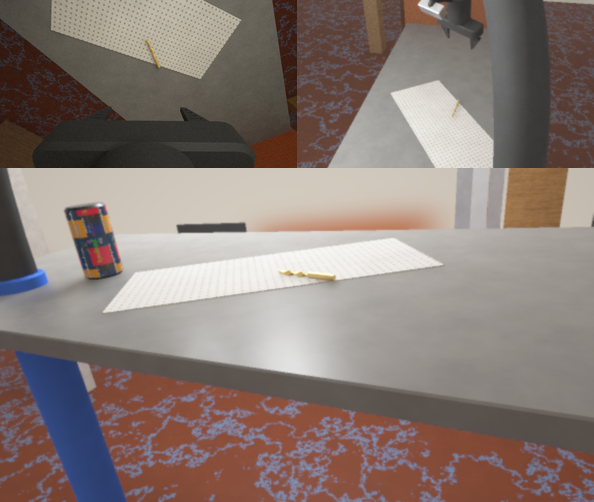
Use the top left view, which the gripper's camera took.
Looking at this frame, how far are the fingertips from the drill bit, in cm?
29.8 cm
